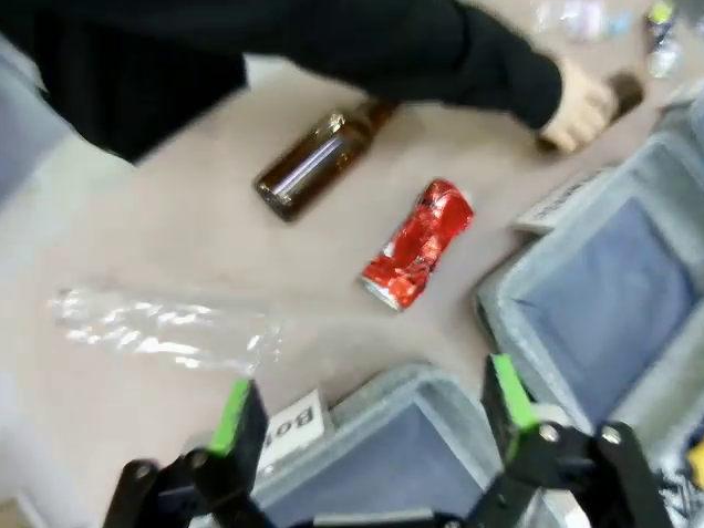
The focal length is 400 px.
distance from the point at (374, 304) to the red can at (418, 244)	7.4 centimeters.
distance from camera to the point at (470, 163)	40.0 centimeters.
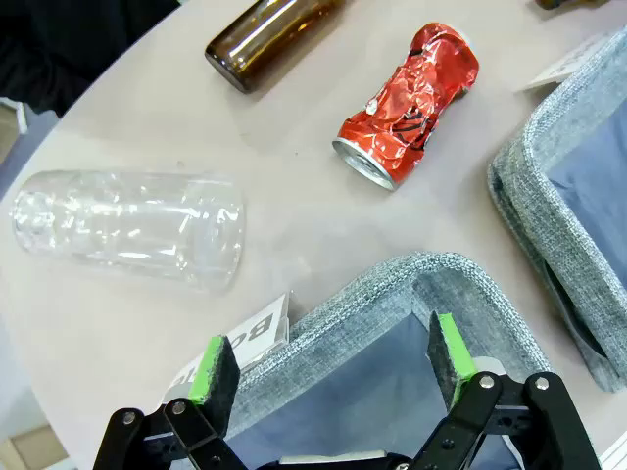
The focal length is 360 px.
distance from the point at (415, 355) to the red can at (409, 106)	16.8 centimeters.
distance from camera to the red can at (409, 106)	20.9 centimeters.
